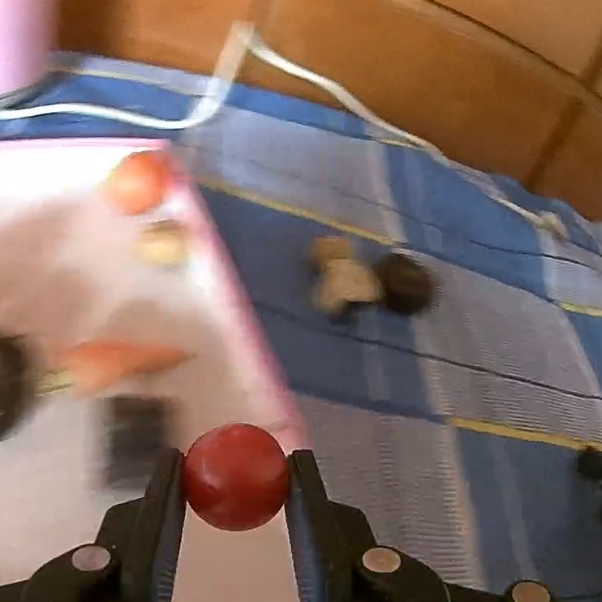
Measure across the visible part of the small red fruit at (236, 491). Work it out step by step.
Physical size ≈ 2.5 cm
Edge pixels: (236, 423), (236, 531)
Size in the image = 531 - 423 = 108 px
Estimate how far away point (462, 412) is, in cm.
26.2
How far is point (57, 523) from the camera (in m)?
0.16
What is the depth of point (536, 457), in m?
0.25
